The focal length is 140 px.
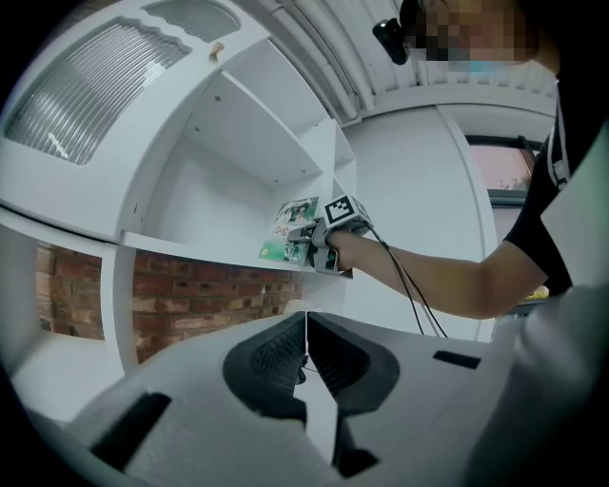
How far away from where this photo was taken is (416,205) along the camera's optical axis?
761mm

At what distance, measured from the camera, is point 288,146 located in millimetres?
341

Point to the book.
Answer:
(289, 226)

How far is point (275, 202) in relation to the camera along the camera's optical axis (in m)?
0.548

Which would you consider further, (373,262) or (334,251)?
(334,251)

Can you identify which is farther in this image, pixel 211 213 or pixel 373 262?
pixel 211 213

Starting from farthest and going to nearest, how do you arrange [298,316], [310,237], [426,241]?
[426,241] → [310,237] → [298,316]

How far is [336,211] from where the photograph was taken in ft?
0.870

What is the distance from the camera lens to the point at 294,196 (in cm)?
49.3

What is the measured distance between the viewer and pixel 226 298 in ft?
1.565

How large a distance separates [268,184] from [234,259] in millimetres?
430

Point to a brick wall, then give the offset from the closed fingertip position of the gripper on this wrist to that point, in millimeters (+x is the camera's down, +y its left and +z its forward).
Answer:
(191, 296), offset (119, 372, 266)

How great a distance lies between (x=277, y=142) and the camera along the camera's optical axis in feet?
1.081

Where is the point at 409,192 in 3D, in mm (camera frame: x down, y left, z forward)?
(-332, -687, 796)

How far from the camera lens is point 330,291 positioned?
0.665 metres

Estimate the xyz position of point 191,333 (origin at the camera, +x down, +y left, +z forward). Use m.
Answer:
(0.303, 0.378, 0.358)

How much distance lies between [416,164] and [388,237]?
0.583 meters

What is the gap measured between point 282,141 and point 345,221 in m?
0.272

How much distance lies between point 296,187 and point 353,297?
74.4 centimetres
